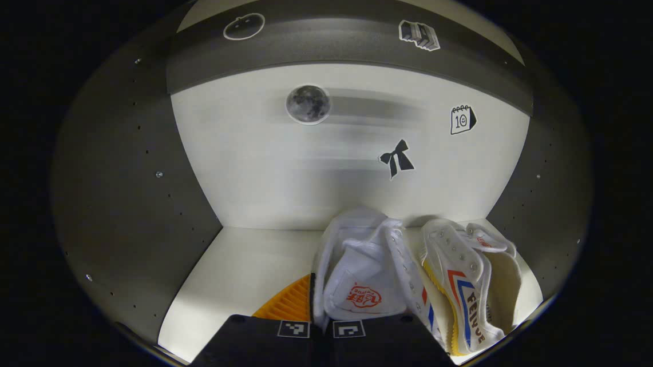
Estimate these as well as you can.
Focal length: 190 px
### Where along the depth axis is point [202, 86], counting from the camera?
In camera coordinates, point [202, 86] has a depth of 123 mm.

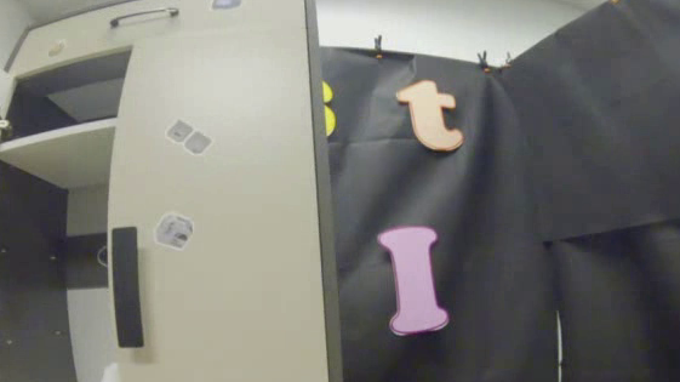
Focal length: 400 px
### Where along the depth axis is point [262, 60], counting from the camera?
In camera coordinates, point [262, 60] has a depth of 509 mm.

